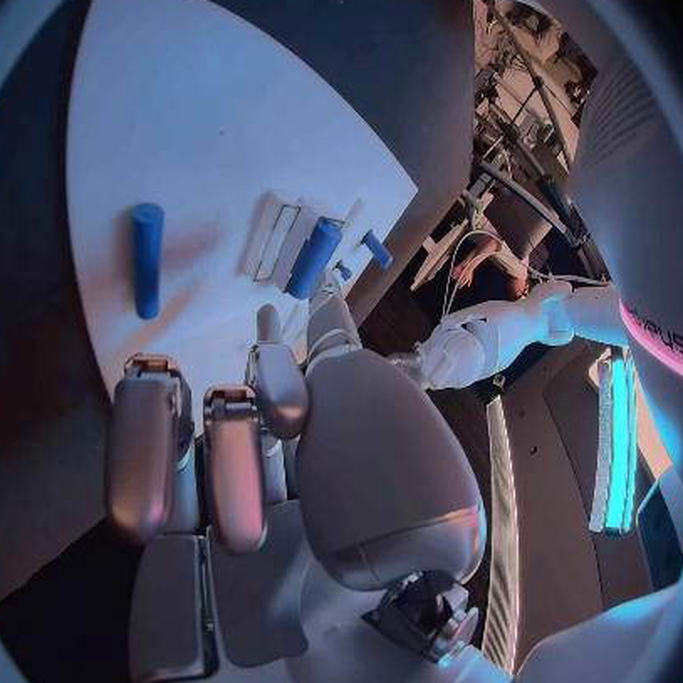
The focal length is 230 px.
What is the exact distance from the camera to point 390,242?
0.416m

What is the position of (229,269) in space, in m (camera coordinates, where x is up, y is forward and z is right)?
(0.043, 0.146, -0.080)

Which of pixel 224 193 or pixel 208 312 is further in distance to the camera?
pixel 208 312

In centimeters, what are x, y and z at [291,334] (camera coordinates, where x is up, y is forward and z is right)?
(0.8, 33.2, -7.6)

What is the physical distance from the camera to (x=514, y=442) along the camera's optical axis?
76.45 inches

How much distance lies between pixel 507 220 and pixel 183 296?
1605 mm

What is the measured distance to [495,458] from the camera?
2058mm

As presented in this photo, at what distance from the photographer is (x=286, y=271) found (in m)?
0.180

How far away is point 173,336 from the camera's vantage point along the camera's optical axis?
138 mm

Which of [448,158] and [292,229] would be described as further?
[448,158]

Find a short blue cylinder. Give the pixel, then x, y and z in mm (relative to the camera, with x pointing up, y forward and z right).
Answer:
(146, 257), at (33, 75, -86)

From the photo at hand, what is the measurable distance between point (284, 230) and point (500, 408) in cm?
322.8

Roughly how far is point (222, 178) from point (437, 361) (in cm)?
35.9

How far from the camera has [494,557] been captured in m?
1.294

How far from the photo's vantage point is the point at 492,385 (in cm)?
263.7

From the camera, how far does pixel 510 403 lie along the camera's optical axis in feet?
7.670

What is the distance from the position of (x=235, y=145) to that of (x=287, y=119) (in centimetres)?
3.2

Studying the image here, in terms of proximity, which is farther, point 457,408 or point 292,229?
point 457,408
